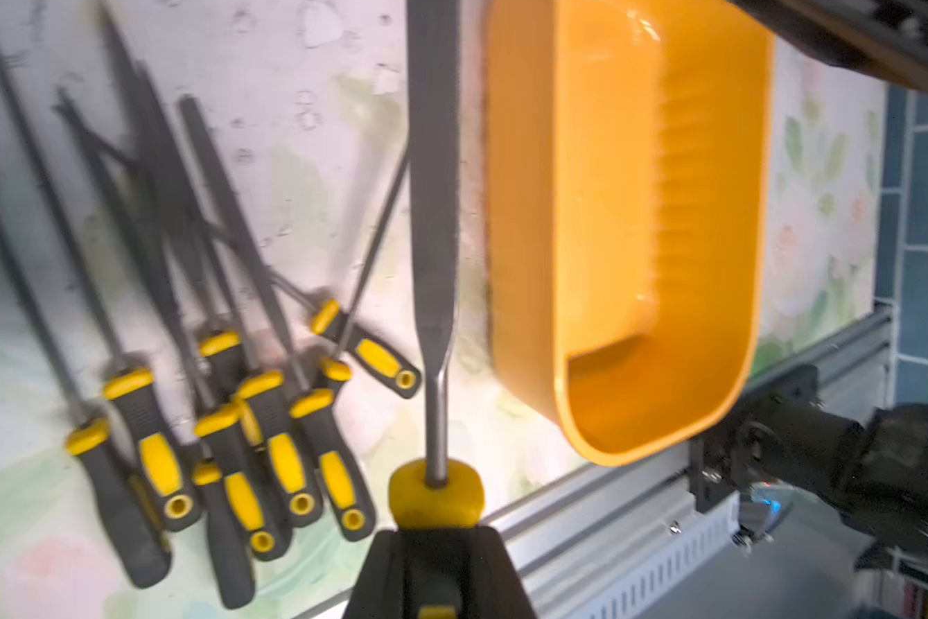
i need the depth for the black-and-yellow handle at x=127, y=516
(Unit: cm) 16.6cm
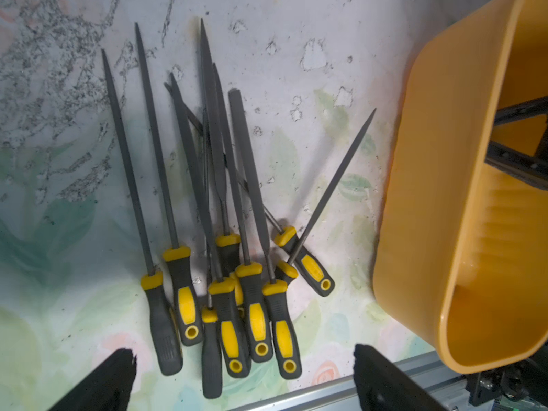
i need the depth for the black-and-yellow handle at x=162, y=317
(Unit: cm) 13.8cm
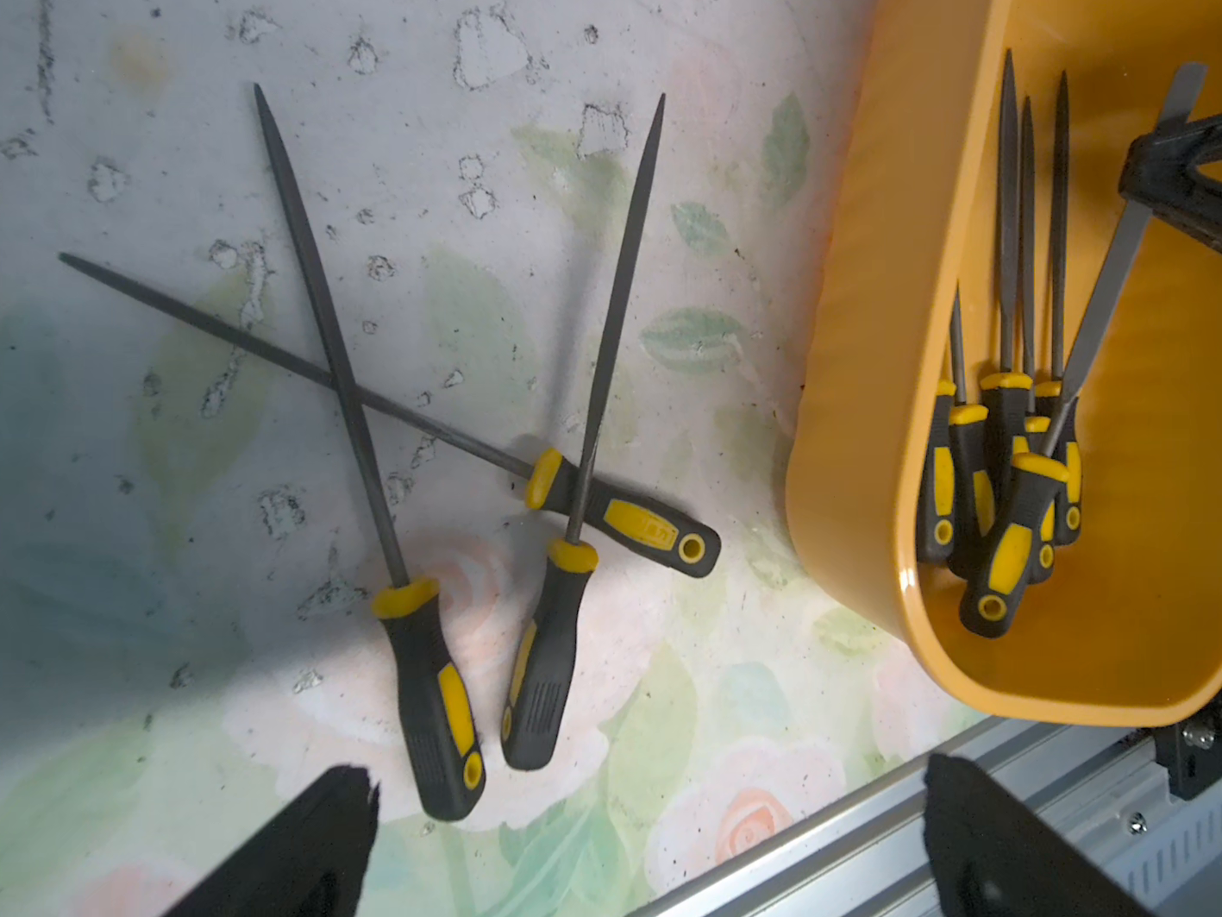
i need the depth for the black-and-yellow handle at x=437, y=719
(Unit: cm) 14.4cm
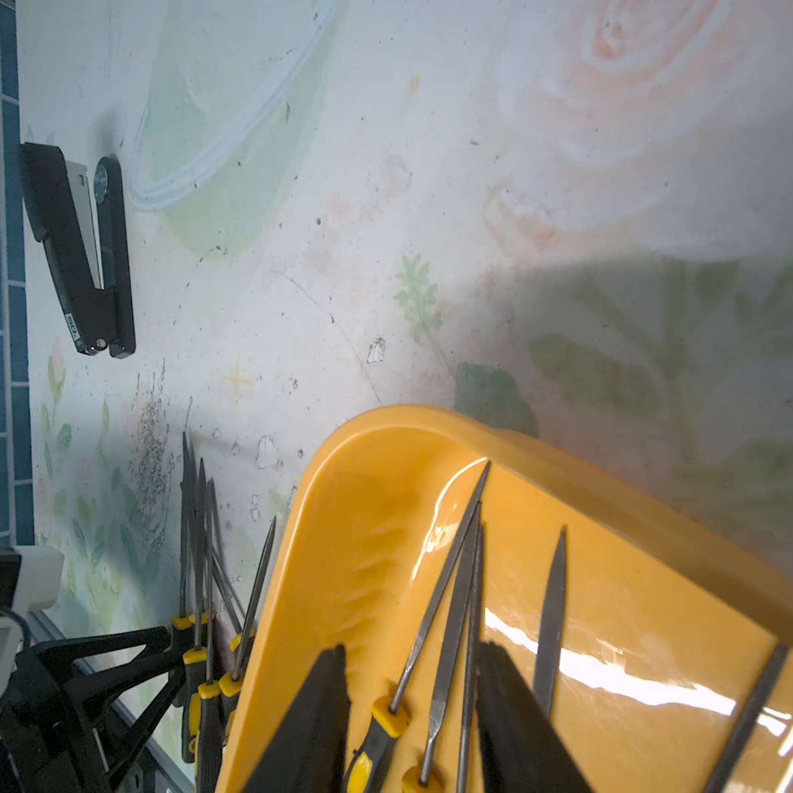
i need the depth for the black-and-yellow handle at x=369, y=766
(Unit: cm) 19.6cm
